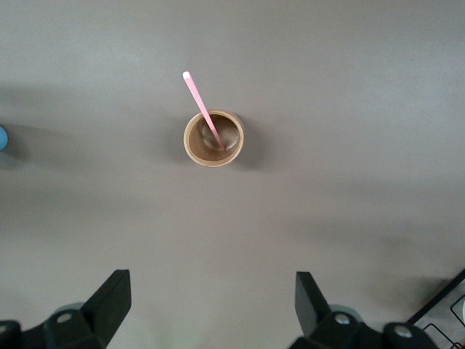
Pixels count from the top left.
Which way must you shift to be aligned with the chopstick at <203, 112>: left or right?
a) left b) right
a
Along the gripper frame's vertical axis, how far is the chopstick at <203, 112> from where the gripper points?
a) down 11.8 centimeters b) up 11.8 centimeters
b
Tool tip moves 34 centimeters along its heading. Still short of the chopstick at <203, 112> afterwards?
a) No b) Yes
a
